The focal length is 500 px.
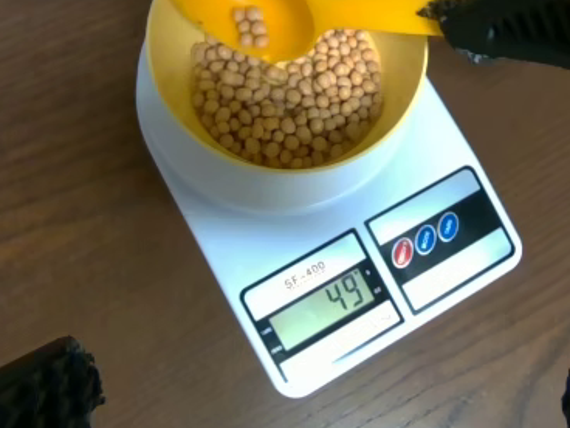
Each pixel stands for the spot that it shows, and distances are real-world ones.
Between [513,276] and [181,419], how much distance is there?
19.3 cm

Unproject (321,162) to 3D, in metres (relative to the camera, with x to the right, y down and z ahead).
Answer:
(0.017, -0.024, 0.233)

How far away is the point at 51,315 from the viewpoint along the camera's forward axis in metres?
0.272

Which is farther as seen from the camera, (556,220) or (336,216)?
(556,220)

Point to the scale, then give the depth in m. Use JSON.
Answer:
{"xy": [299, 220], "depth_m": 0.256}

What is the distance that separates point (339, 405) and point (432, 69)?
199 millimetres

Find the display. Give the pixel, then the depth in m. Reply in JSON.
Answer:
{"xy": [330, 295], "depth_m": 0.255}

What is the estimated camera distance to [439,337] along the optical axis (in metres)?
0.269

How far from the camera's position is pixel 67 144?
288mm

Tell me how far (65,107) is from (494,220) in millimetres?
245

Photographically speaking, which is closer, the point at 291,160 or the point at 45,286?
the point at 291,160

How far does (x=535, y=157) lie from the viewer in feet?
0.938

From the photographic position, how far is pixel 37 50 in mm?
297

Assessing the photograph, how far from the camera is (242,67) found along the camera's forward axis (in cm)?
24.0

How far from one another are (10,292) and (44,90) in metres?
0.111

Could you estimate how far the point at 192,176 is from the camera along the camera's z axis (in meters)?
0.233

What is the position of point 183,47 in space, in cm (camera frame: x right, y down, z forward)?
(-4.6, -7.7, 23.5)

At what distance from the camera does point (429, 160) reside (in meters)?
0.262

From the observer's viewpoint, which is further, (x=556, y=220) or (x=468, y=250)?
(x=556, y=220)

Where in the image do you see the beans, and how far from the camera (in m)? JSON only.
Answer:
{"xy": [293, 95], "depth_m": 0.237}
